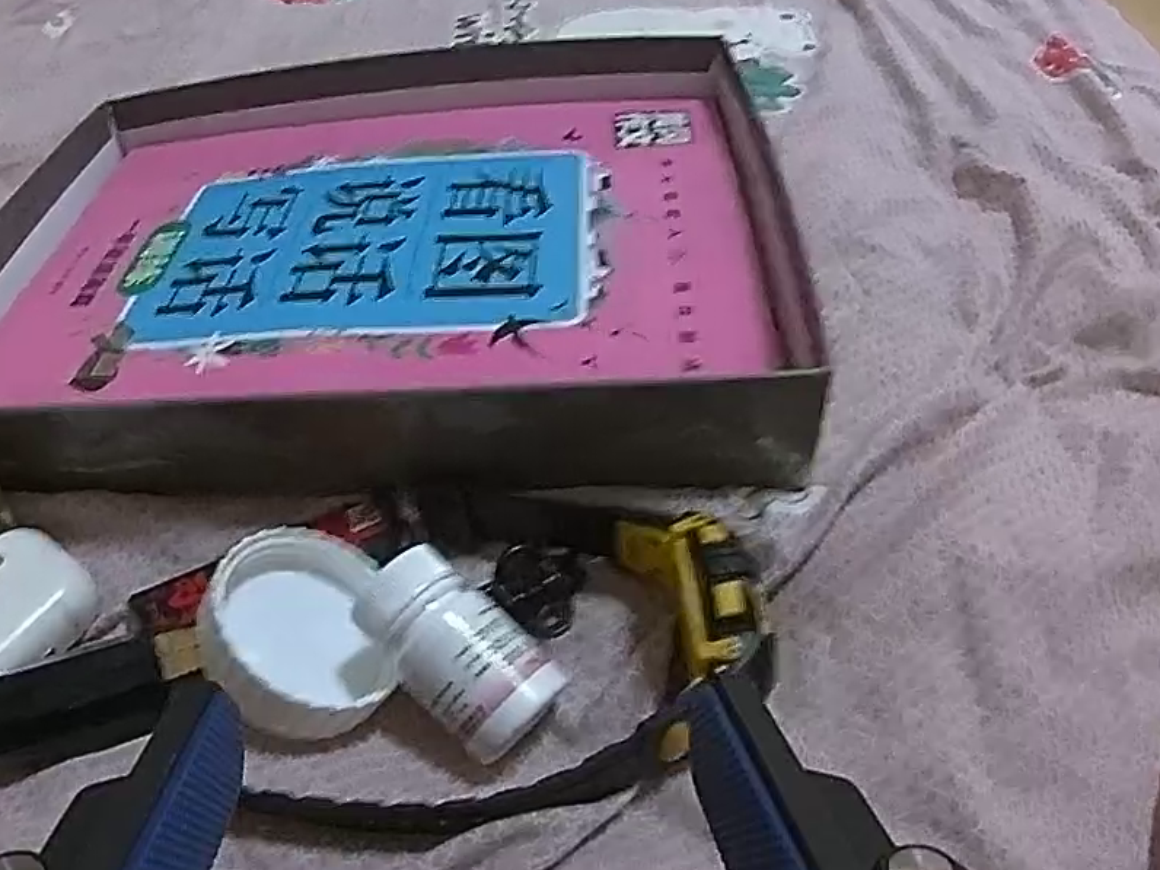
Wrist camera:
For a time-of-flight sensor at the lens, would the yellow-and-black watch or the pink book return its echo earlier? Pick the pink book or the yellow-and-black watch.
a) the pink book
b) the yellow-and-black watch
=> b
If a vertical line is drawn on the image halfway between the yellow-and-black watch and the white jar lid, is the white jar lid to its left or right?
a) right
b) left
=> b
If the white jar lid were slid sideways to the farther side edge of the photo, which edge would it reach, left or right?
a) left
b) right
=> b
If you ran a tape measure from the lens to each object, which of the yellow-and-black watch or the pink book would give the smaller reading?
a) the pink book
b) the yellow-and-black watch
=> b
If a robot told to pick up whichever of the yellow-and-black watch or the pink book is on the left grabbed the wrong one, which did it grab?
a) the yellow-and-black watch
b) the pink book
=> a
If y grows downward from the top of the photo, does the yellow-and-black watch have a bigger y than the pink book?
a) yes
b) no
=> a
